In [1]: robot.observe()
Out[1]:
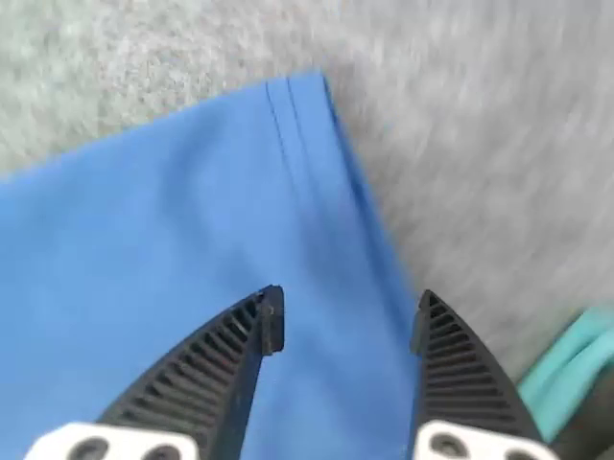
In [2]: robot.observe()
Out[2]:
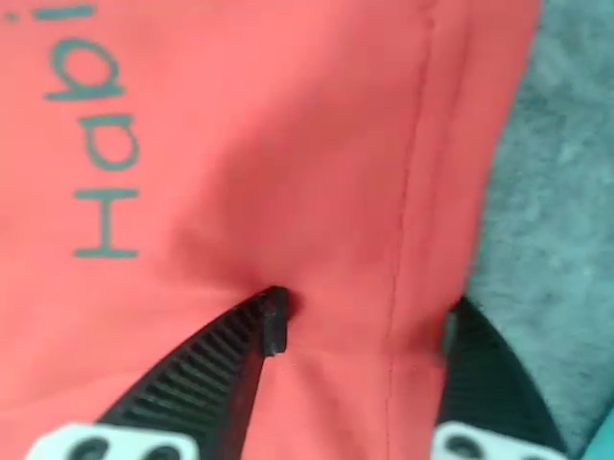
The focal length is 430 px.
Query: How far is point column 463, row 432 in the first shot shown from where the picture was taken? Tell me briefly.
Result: 75 millimetres or so.
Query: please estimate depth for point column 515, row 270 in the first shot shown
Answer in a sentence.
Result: That's 178 millimetres.
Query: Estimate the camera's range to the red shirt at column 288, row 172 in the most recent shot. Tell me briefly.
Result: 102 millimetres or so.
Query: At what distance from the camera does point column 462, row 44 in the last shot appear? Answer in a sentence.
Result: That's 84 millimetres.
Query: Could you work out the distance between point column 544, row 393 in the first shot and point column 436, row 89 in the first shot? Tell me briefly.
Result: ~130 millimetres
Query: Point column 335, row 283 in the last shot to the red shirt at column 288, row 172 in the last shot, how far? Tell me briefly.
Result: Close to 33 millimetres.
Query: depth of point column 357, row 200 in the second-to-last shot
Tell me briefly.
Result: Approximately 167 millimetres.
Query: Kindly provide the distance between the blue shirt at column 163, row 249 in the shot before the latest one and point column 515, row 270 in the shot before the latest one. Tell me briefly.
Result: roughly 141 millimetres
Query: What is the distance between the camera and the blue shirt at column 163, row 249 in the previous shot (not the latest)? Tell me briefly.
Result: Approximately 165 millimetres.
